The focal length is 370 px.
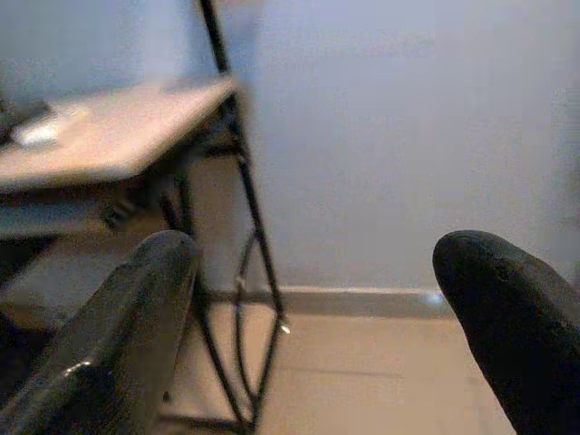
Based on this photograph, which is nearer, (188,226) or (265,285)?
(188,226)

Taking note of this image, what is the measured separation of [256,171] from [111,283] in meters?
0.751

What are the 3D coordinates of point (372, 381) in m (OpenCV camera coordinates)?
(0.196, 0.403, 0.869)

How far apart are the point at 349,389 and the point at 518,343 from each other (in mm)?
893

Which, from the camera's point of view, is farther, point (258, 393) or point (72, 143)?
point (258, 393)

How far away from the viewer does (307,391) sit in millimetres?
882

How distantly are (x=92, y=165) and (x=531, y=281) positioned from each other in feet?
1.282

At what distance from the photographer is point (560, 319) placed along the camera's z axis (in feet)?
0.202

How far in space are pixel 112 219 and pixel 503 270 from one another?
1.348 ft

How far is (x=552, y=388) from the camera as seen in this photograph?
0.207 feet

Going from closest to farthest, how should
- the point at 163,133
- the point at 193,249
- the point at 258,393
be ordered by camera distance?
the point at 193,249
the point at 163,133
the point at 258,393

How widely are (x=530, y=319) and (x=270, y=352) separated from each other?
0.911 meters

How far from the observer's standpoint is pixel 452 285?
92 mm

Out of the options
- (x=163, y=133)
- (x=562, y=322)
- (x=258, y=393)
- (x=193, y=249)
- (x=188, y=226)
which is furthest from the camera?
(x=258, y=393)

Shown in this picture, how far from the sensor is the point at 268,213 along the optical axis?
86.5 cm

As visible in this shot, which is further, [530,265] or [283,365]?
[283,365]

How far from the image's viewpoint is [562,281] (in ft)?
0.232

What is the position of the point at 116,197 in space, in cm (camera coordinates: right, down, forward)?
(-19.6, -1.9, 41.0)

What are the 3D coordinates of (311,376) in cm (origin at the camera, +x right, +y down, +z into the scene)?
(5.3, 40.7, 90.7)

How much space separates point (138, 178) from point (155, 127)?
73mm

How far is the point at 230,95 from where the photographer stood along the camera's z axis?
0.658 meters

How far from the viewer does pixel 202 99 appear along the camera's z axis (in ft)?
1.760

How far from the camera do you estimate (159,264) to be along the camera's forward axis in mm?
79
